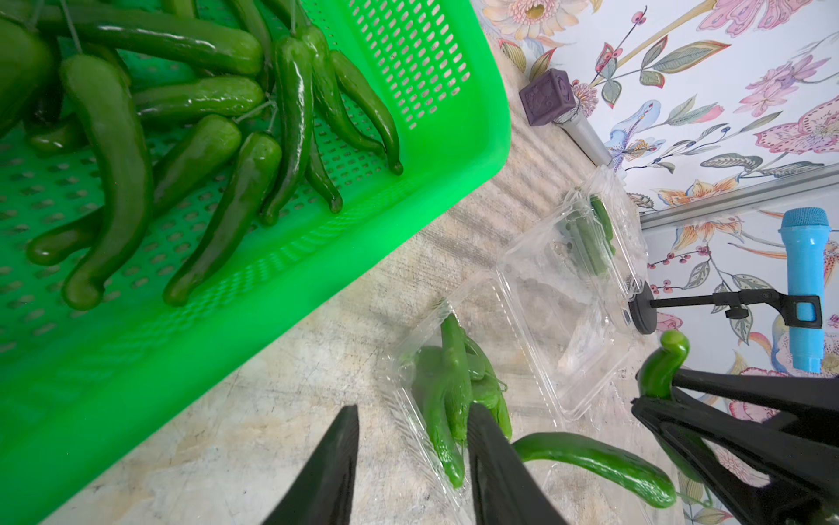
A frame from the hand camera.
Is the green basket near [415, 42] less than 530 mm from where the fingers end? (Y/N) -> Y
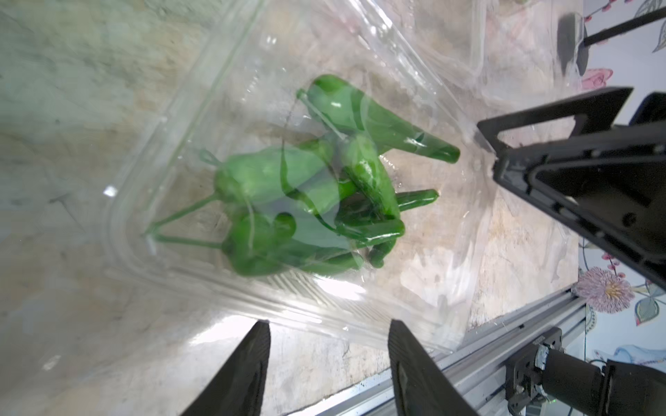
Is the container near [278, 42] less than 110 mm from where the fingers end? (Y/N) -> N
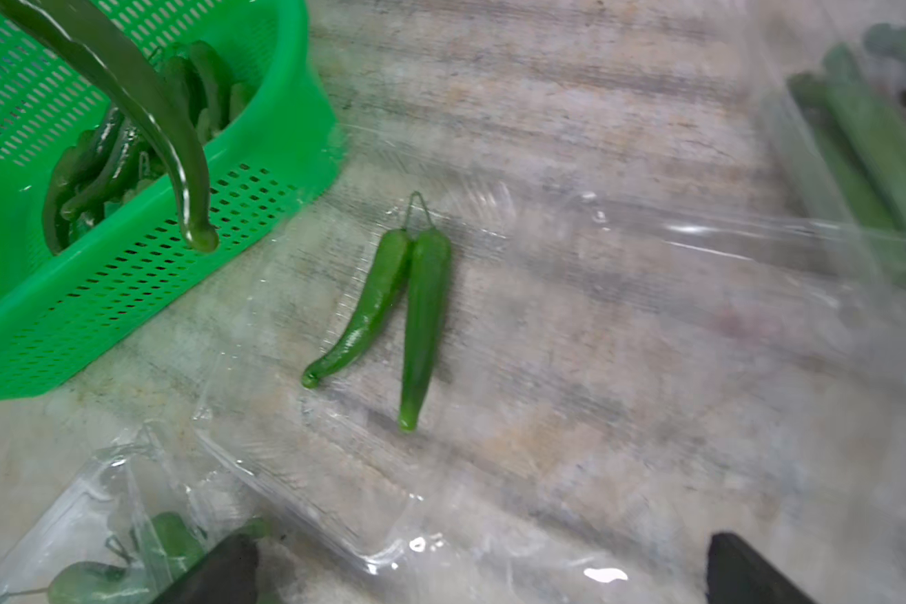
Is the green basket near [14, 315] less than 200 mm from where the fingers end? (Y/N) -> N
